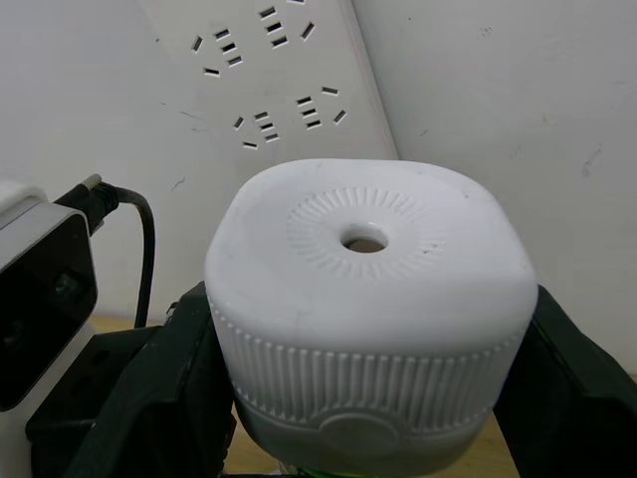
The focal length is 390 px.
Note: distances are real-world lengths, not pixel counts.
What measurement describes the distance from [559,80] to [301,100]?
0.121m

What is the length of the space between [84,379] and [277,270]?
0.279 ft

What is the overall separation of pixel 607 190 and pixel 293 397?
0.215 meters

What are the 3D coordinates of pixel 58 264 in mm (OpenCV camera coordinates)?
(-68, 6, 100)

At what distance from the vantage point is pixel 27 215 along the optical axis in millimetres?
94

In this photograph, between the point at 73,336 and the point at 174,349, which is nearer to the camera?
the point at 174,349

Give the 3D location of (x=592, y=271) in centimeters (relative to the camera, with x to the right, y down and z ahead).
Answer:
(16.8, 1.9, 23.7)

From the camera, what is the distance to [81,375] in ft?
0.365

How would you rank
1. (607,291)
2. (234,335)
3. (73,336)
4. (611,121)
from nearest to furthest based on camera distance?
1. (234,335)
2. (73,336)
3. (611,121)
4. (607,291)

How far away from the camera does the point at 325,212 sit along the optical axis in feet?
0.252

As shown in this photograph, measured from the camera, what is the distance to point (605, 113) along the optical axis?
178 mm

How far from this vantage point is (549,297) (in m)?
0.076

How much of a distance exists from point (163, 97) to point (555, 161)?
9.50 inches

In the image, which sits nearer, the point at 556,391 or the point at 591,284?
the point at 556,391

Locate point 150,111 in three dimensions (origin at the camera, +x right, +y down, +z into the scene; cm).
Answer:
(-11.9, -9.1, 26.9)

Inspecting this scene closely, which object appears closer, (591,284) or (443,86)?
(443,86)

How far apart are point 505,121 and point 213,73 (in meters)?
0.151

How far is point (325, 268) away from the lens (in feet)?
0.208

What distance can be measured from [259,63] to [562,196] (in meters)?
0.176

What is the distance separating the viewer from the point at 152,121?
27.6 centimetres

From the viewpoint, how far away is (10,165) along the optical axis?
37.1cm

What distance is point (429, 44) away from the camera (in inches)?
7.23

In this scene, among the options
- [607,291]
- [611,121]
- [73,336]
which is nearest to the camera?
[73,336]
